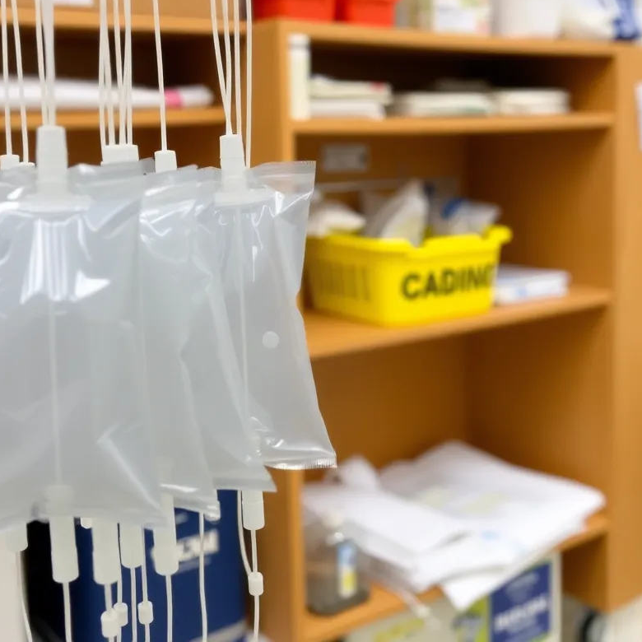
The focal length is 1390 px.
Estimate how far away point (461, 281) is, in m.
2.282
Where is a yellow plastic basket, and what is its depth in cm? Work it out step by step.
Location: (404, 277)
Endpoints: (310, 281), (494, 273)
Span in pixels = √((494 − 310)² + (281 − 273)²) = 184 px
Real span ≈ 29.9 cm
Distance = focal length × real span / span in pixels = 1390 × 29.9 / 184 = 225.9 cm
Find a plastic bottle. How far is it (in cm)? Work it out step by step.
Location: (333, 568)
Endpoints: (327, 514), (337, 613)
Span in pixels = √((337 − 327)² + (613 − 514)²) = 100 px
Real span ≈ 15.9 cm
Distance = focal length × real span / span in pixels = 1390 × 15.9 / 100 = 221.0 cm
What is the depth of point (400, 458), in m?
2.718
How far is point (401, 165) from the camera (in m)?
2.617
